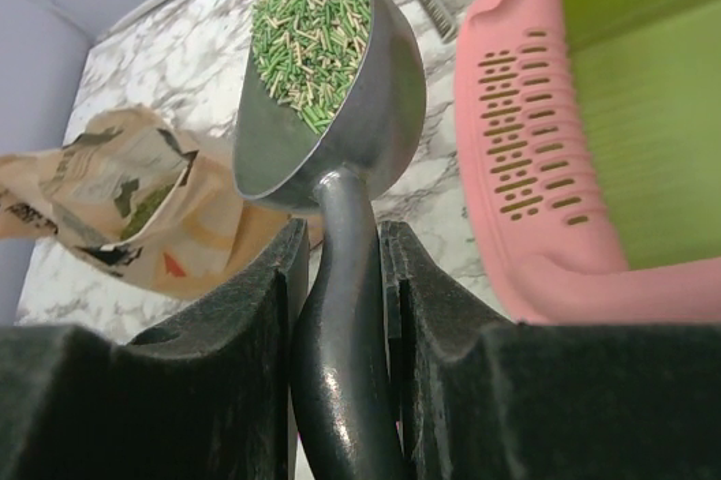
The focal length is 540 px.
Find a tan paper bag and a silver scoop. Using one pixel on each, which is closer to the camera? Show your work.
Tan paper bag: at (82, 192), depth: about 35.9 cm
Silver scoop: at (346, 182), depth: about 15.0 cm
Depths: 15.0 < 35.9
Closer: silver scoop
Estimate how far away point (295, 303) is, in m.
0.112
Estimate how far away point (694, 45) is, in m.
0.378
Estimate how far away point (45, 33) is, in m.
0.934
